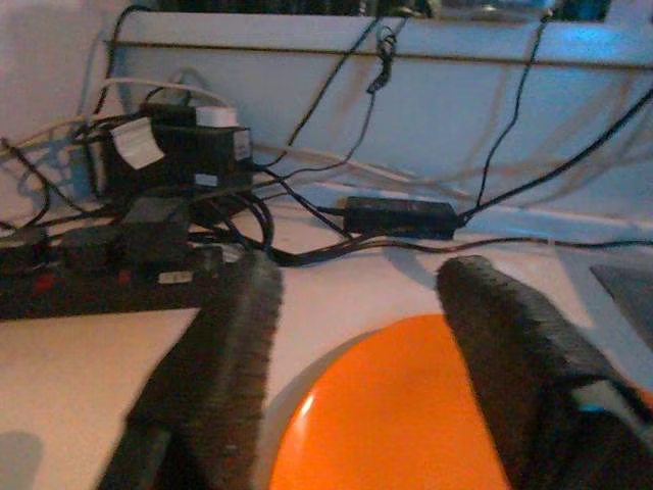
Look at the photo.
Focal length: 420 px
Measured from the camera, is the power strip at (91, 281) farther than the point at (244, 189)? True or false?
False
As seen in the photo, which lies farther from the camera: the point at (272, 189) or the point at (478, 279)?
The point at (272, 189)
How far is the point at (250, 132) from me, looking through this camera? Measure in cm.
55.5 cm
